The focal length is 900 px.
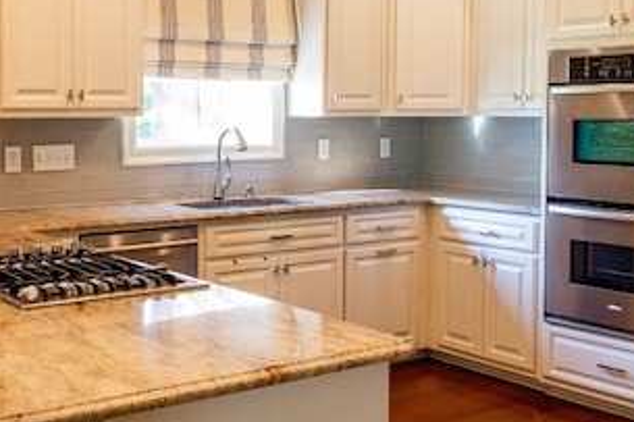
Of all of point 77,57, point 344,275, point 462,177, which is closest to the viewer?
point 77,57

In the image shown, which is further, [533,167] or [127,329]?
[533,167]

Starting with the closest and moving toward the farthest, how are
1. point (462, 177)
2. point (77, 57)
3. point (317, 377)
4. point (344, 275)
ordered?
point (317, 377) < point (77, 57) < point (344, 275) < point (462, 177)

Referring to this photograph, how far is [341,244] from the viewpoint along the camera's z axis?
4641 millimetres

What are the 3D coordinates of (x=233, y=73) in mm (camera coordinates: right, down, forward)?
(-437, -720, 4700)

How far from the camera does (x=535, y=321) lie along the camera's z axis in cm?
457

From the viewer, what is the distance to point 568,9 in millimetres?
4236

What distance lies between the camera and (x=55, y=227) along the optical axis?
350 centimetres

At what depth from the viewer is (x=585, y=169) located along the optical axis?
4.21 meters

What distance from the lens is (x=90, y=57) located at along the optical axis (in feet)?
12.7

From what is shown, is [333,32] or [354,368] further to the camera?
[333,32]

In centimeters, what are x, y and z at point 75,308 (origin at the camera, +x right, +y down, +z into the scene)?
(-56, 23, 207)

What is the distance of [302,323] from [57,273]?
0.75 metres

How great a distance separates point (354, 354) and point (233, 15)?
10.4 feet

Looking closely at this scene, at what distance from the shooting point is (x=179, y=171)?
463 centimetres

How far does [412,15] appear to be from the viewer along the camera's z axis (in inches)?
196

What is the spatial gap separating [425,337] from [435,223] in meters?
0.63

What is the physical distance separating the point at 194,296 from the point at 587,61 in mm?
2558

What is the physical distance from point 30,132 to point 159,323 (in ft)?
7.85

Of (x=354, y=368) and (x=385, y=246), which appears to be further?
(x=385, y=246)

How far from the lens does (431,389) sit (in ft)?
15.2

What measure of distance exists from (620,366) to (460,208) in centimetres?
109

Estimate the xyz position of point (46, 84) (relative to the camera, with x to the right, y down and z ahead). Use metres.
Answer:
(-1.16, -0.54, 3.74)
